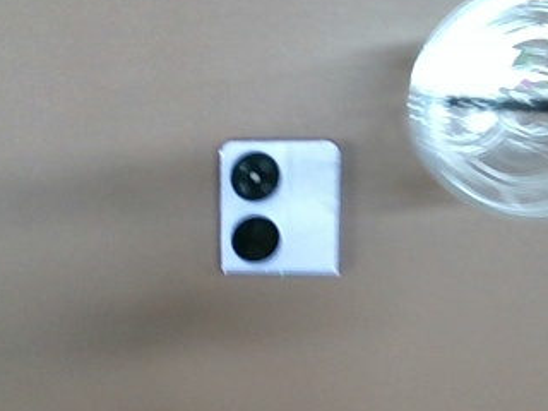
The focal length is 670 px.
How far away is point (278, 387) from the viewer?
0.451 metres

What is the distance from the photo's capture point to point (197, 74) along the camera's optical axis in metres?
0.424

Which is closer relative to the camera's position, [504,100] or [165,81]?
[504,100]

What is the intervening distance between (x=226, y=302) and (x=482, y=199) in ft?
0.690

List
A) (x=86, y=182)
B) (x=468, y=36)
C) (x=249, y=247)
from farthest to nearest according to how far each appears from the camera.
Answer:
1. (x=86, y=182)
2. (x=249, y=247)
3. (x=468, y=36)

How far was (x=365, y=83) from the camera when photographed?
419 millimetres

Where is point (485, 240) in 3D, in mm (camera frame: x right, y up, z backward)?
(136, -23, -428)

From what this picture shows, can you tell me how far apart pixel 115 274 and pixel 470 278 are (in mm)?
236

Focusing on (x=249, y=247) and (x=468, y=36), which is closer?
(x=468, y=36)

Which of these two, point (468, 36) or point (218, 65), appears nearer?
point (468, 36)

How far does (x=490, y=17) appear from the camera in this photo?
0.871 ft

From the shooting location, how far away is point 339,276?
1.436ft

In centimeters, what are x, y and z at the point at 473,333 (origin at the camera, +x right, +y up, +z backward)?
(13.2, -8.5, -43.7)

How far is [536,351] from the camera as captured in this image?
0.436 m

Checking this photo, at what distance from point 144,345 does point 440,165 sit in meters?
0.258

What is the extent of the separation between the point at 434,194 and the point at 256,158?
11.7cm

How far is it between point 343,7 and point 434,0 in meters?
0.055

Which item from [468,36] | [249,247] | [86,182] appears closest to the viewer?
[468,36]

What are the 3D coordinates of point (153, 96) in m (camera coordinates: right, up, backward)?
(-0.078, 0.070, -0.428)

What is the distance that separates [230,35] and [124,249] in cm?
15.7

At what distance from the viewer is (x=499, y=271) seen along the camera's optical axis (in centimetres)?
43.0

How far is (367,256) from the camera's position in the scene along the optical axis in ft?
1.426

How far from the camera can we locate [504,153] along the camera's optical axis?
28.5 centimetres
